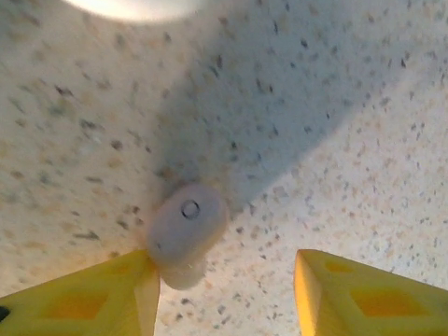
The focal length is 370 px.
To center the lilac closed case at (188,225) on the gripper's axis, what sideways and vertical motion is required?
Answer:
0.9 cm left and 1.3 cm up
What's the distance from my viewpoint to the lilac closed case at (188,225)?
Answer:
8.8 cm
